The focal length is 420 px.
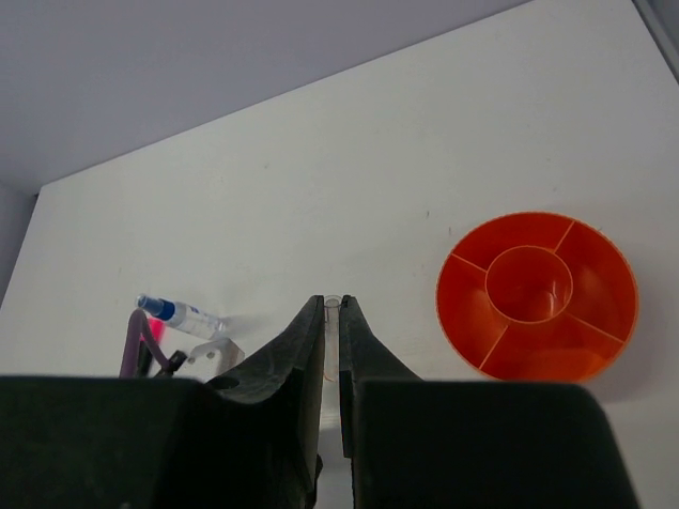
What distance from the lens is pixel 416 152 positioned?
542mm

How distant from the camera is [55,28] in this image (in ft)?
1.928

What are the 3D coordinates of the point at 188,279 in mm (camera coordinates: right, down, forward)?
(-221, 37, 619)

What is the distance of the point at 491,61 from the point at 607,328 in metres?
0.386

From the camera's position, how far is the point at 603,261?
339 millimetres

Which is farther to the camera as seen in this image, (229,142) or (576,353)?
(229,142)

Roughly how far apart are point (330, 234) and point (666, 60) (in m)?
0.435

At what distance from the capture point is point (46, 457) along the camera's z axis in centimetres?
3.1

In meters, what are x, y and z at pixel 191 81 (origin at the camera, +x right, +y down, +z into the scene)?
(-0.239, -0.280, 0.679)

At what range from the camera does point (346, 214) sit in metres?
0.548

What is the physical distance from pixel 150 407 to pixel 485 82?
0.597 m

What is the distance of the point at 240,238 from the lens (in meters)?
0.609

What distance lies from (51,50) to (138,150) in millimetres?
218

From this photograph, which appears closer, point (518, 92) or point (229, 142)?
point (518, 92)

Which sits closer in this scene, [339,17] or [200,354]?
[200,354]

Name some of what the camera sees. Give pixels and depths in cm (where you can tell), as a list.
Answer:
- thin pale pen (332, 336)
- orange bowl (538, 298): 38.1 cm

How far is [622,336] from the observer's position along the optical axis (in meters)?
0.300

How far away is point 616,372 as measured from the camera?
361 mm
